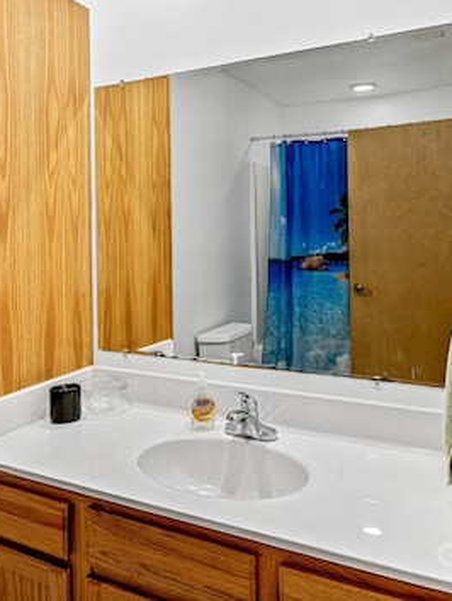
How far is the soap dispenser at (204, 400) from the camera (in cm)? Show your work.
Endpoints: (203, 372), (203, 430)
Physical span ≈ 16.7 cm
Span in the image = 430 − 372 = 58 px
Focal length ≈ 570 px
Distance = focal length × physical span / span in the image = 570 × 16.7 / 58 = 164.1 cm
